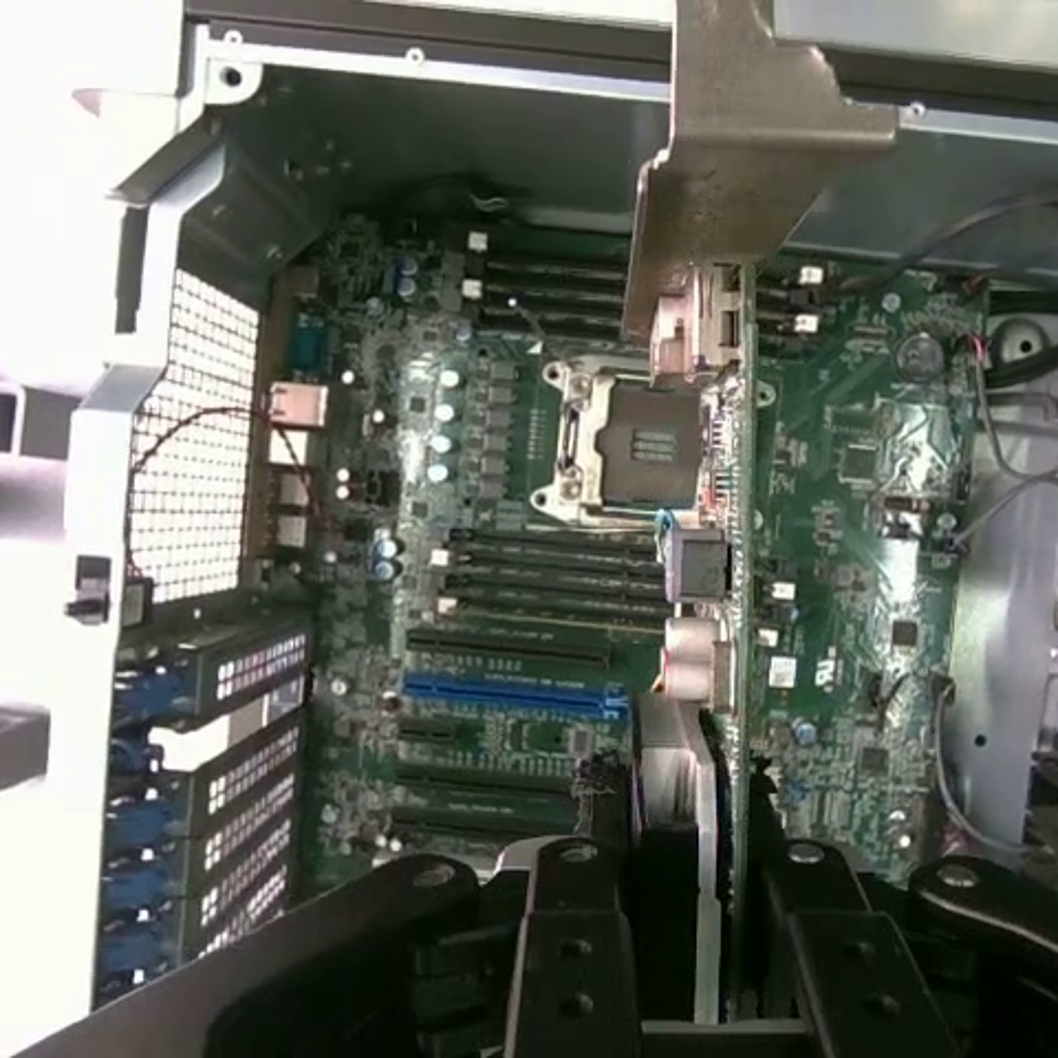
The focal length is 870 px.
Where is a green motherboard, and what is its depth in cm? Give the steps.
Location: (492, 605)
Opposite edges: (280, 548), (952, 606)
Size in pixels = √((952 - 280)² + (606 - 548)²) = 674 px
True size ≈ 29.8 cm
Depth = focal length · true size / size in pixels = 870 · 29.8 / 674 = 38.5 cm
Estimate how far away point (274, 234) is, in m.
0.309
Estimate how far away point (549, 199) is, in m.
0.360
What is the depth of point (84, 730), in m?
0.240
